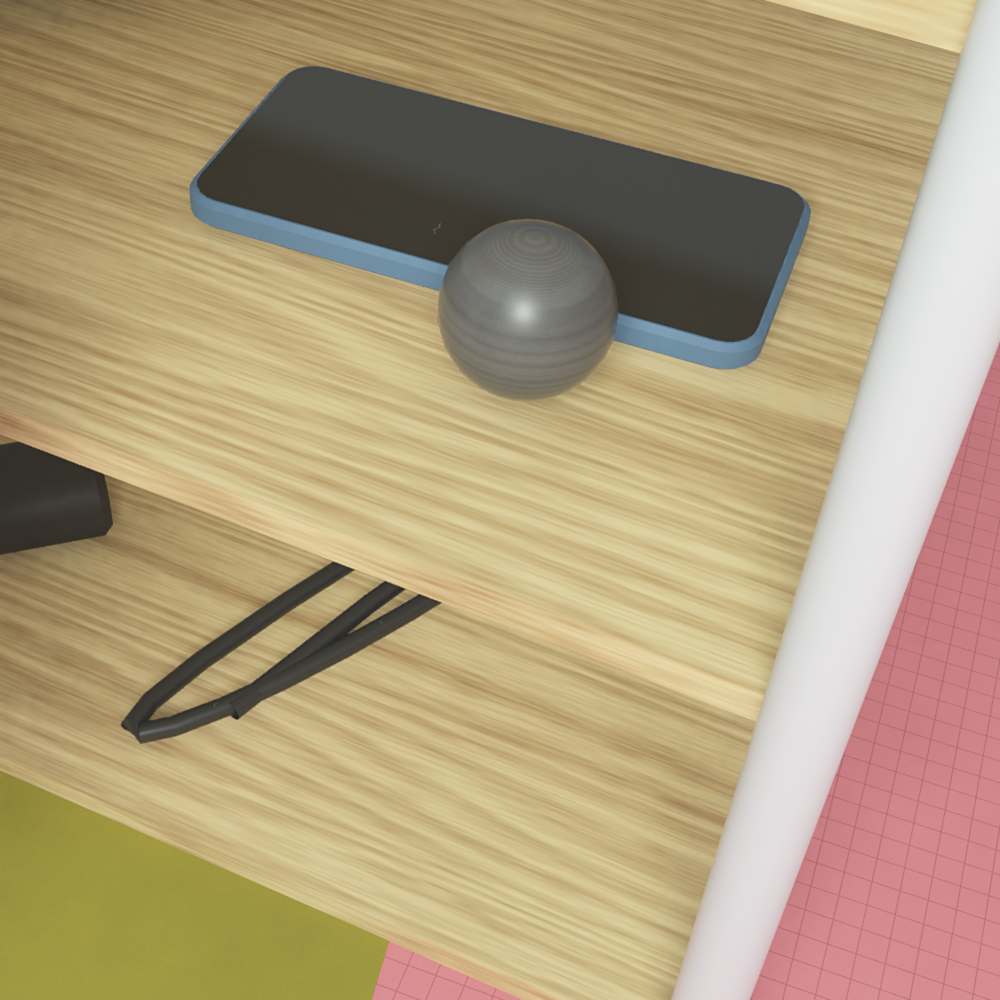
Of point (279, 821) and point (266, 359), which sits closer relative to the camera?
point (266, 359)

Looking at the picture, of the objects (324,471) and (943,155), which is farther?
(324,471)

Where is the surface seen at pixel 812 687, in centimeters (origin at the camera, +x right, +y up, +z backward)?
(5.6, -3.4, -29.2)

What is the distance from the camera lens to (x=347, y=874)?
44.5 centimetres

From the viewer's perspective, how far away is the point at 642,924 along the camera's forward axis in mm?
441

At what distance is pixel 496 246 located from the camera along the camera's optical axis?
342 mm

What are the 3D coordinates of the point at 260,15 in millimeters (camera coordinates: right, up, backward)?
(-70, 142, -474)

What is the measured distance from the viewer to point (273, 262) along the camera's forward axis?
0.394 meters

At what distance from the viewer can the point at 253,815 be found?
1.496 ft

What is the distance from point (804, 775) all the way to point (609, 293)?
10.9 cm

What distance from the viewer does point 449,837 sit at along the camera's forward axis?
1.494 ft

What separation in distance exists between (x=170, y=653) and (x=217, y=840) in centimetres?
6.9

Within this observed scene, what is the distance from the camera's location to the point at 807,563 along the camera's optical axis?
11.02 inches

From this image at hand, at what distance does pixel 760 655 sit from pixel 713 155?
0.568 feet

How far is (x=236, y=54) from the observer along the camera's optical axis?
45.8cm

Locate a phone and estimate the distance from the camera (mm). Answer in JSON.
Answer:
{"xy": [489, 167], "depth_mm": 413}

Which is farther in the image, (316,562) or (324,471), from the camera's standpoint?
(316,562)

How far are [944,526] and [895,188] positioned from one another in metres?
0.170
